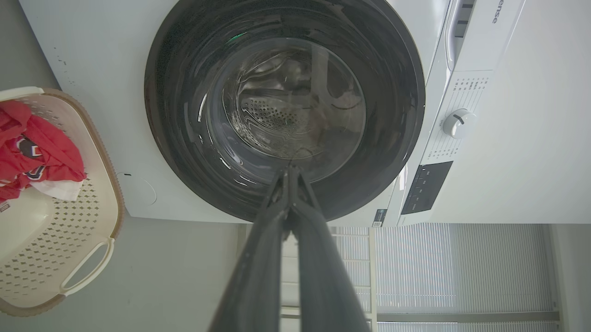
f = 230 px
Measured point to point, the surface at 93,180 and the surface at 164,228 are 46.1 cm apart.
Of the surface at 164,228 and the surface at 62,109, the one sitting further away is the surface at 164,228.
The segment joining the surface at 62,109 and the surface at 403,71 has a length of 54.5 cm.
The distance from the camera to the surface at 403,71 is 35.0 cm.
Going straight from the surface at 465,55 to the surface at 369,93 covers 16.7 cm.
